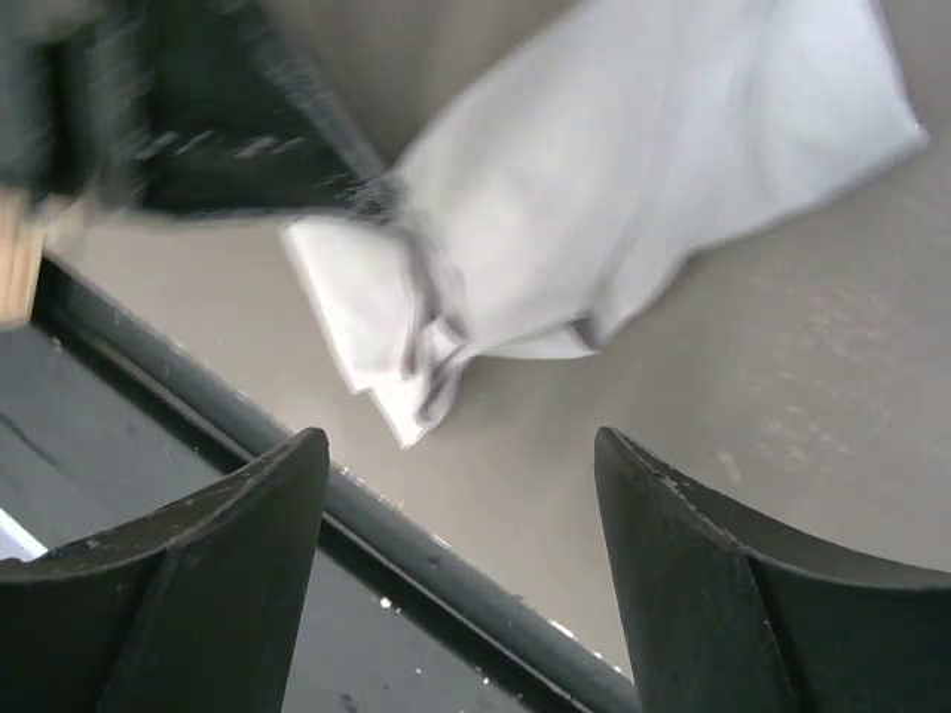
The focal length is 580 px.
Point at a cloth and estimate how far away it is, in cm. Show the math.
Pixel: (651, 132)
Endpoints: (520, 49), (667, 283)
Size in the image = √((667 - 520)² + (283 - 49)²) = 276 px
Actual size ≈ 8.6 cm
Depth = focal length × actual size / size in the image = 580 × 8.6 / 276 = 18.1 cm
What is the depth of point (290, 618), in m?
0.117
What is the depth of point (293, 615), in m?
0.119
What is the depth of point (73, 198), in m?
0.133
